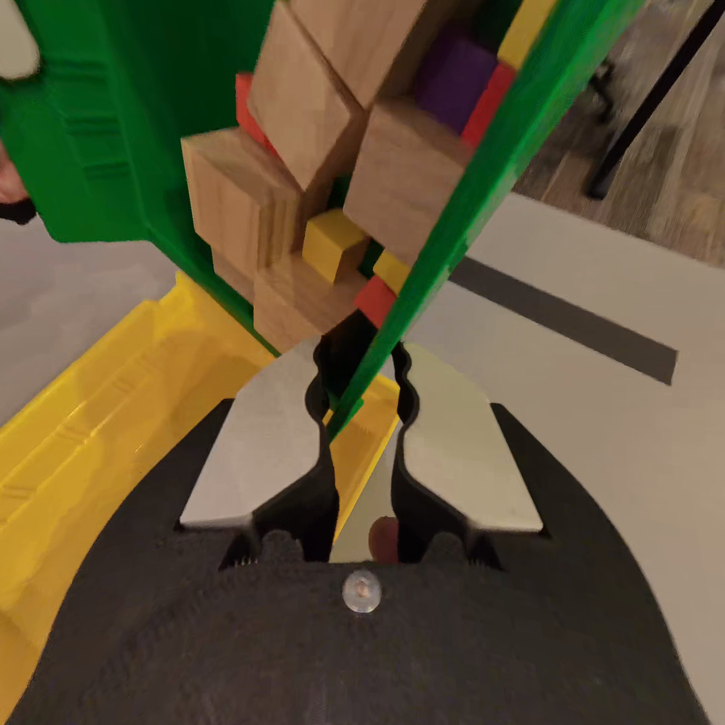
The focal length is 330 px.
Find the distance between the yellow box located at <99, 420> and the camera. Reply in plain English.
Its depth is about 256 millimeters.
Find the distance between the black table leg located at <665, 84> and the camera. Reply in plain English.
Its depth is about 1251 millimeters.
Find the distance between the spot at pixel <7, 118> and the camera. Reply in plain English.
Its depth is about 142 millimeters.
Find the distance between the spot at pixel <309, 408> and the camera. Reply in plain English.
Its depth is about 91 millimeters.
